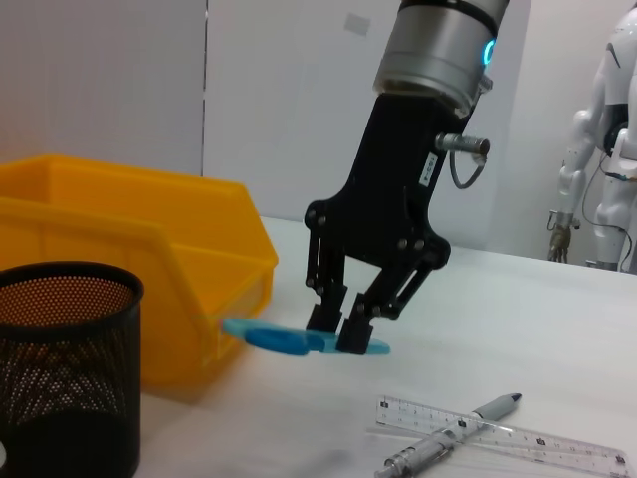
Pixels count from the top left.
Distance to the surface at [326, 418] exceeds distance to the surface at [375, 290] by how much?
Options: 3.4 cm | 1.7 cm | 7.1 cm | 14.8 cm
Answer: 7.1 cm
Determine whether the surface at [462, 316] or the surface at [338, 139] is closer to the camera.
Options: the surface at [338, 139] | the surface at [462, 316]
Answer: the surface at [462, 316]
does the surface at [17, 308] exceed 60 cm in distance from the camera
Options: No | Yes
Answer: No
